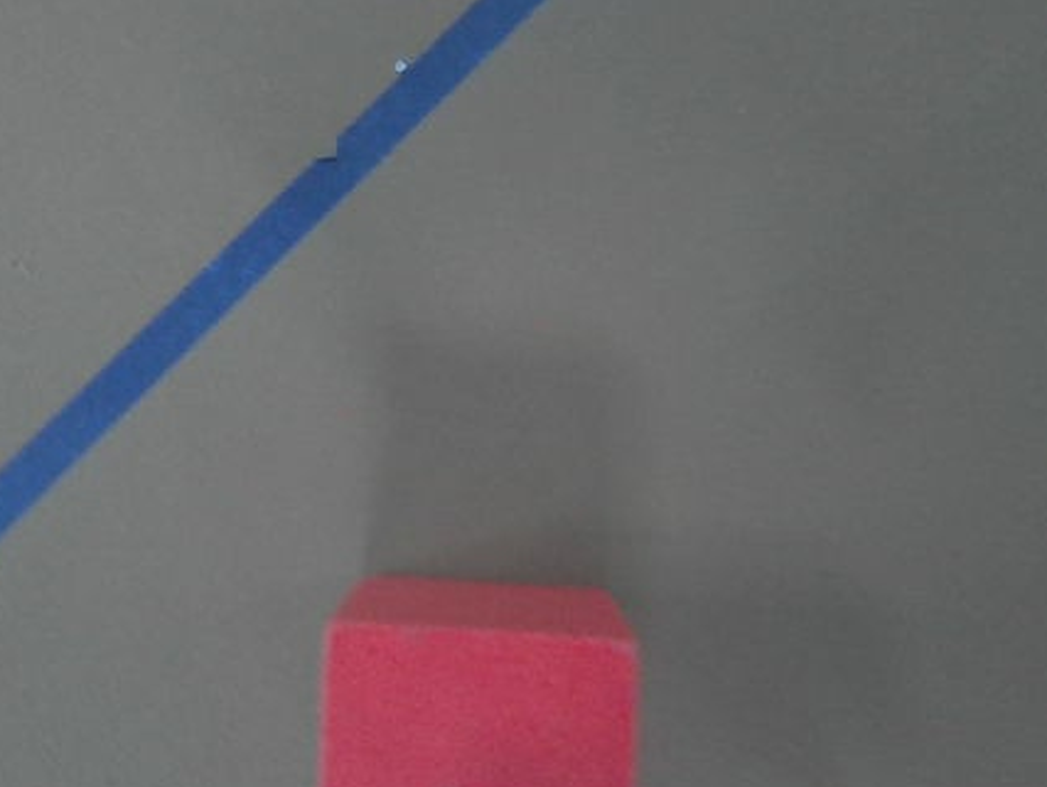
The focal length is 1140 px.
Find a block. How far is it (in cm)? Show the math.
Position in the image: (480, 739)
Edges: (320, 739), (637, 739)
Span in pixels = 637 − 320 = 317 px
Real span ≈ 5.0 cm
Depth = focal length × real span / span in pixels = 1140 × 5.0 / 317 = 18.0 cm
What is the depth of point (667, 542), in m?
0.230
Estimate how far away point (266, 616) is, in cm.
23.2
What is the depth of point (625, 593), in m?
0.229
